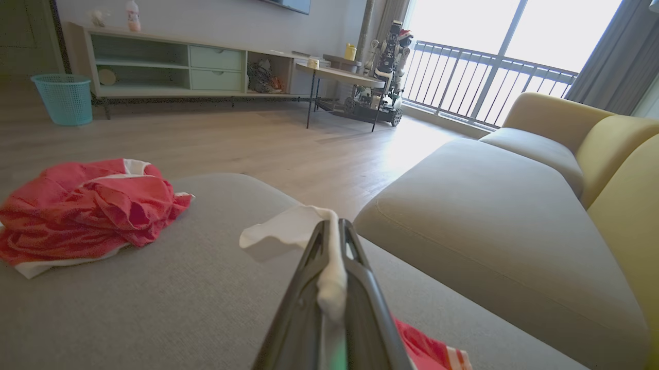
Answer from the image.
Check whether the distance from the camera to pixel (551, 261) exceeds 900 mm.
No
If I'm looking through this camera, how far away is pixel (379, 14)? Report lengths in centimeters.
277.1
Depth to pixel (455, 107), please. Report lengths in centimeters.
279.6
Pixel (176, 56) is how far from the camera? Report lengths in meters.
1.675
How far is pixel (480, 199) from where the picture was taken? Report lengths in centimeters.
65.5
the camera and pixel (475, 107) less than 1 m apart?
No
